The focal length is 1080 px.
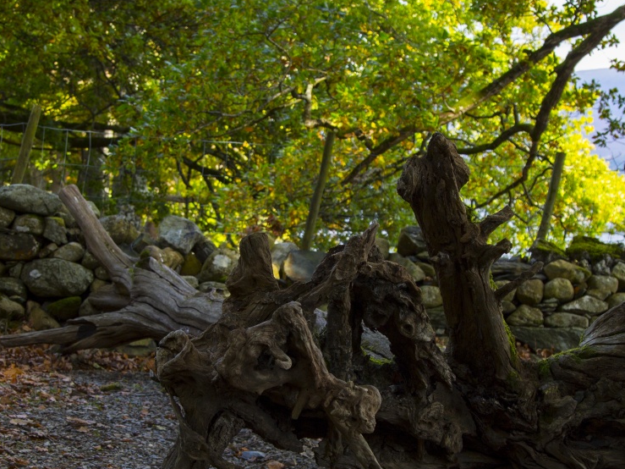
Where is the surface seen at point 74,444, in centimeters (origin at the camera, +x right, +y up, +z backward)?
(-166, -147, -750)

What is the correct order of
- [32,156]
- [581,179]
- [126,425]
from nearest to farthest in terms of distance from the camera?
[126,425] < [32,156] < [581,179]

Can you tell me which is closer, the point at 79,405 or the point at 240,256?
the point at 240,256

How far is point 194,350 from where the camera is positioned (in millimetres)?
4198

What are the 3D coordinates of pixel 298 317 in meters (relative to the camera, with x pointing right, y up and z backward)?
(-0.05, -0.31, -4.06)

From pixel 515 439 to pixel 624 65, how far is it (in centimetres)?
1382

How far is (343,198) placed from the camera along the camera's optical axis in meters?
14.4

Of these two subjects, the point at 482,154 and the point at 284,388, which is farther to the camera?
the point at 482,154

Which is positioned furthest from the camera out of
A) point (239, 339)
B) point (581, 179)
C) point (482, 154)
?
point (581, 179)

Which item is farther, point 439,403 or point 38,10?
point 38,10

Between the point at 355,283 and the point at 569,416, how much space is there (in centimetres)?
117

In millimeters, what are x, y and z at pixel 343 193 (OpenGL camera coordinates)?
(416, 534, -14402)

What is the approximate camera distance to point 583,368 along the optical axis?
4.87m

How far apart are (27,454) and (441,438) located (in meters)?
3.61

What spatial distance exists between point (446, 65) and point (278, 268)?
219 inches

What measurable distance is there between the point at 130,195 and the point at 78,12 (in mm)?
2476

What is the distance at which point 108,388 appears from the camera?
9259 mm

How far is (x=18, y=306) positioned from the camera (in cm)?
1095

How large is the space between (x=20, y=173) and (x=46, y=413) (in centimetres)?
425

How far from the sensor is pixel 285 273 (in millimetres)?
10568

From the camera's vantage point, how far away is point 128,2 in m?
15.0

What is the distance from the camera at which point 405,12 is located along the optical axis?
20.8 metres

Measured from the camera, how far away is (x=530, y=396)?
476 centimetres
